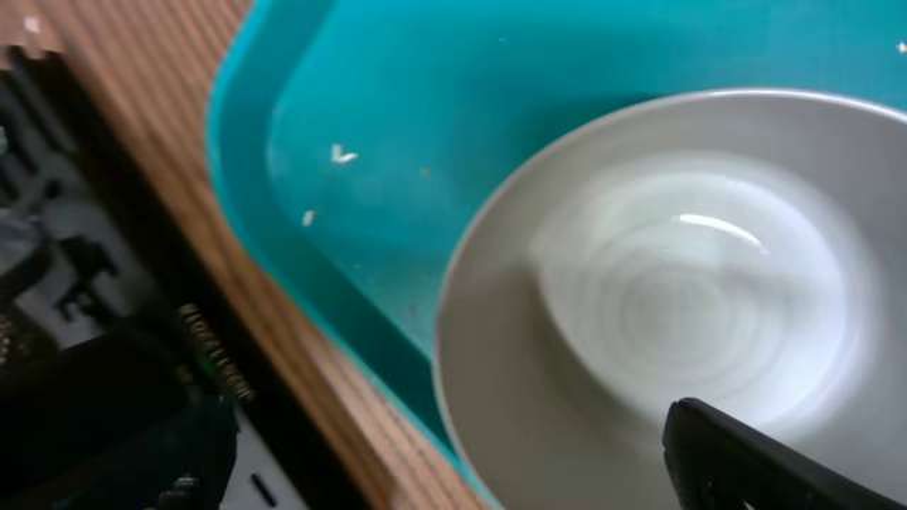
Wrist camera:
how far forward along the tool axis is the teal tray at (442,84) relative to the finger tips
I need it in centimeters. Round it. 8
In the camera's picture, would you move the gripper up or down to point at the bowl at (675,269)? up
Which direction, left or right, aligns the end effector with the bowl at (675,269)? right
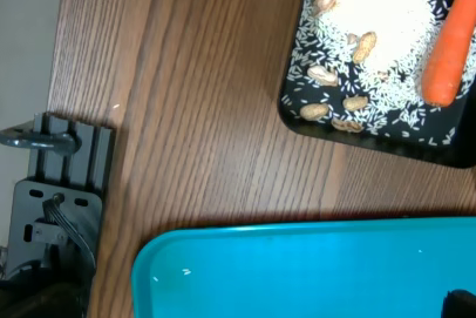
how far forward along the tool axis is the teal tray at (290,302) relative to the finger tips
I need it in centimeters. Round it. 21
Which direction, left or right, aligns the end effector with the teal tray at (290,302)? right
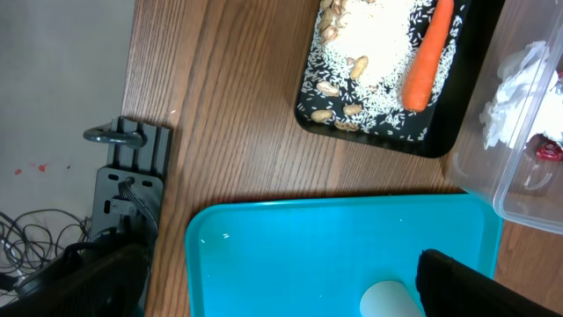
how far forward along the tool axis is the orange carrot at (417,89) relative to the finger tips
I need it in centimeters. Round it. 24
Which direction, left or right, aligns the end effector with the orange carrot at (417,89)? right
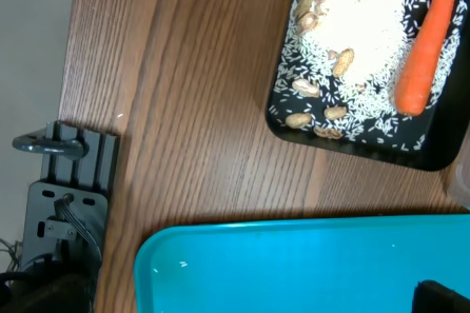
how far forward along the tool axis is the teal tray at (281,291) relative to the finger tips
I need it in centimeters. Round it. 21
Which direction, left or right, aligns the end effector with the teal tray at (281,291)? right
